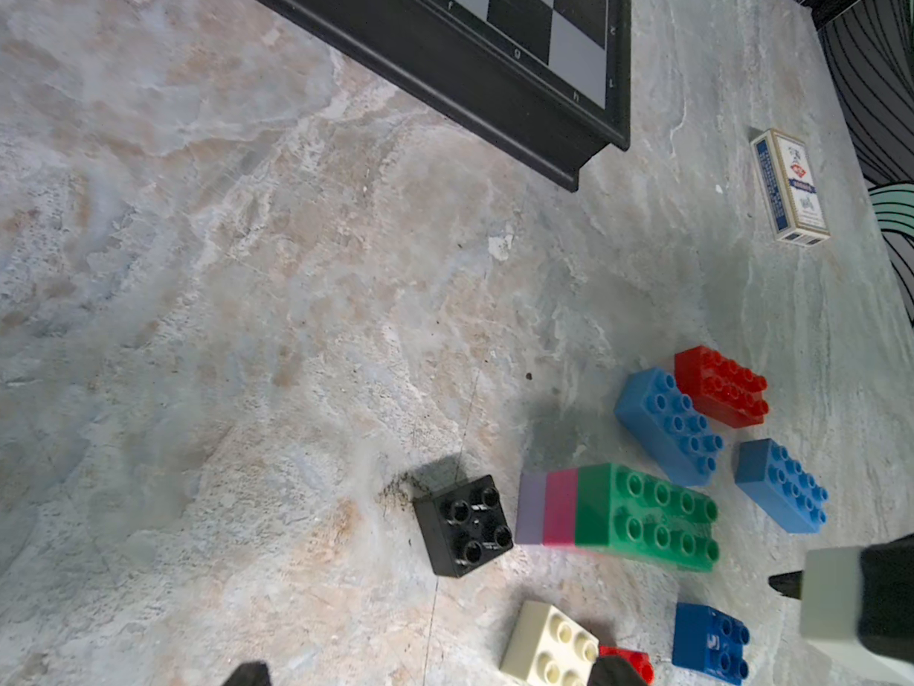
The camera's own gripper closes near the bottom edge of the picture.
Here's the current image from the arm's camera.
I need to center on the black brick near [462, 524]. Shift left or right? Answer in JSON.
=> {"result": "right"}
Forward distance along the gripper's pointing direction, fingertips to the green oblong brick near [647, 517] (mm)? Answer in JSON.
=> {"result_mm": 102}
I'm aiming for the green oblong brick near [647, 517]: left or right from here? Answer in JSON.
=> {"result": "right"}
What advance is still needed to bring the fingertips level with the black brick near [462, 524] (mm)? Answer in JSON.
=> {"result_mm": 100}
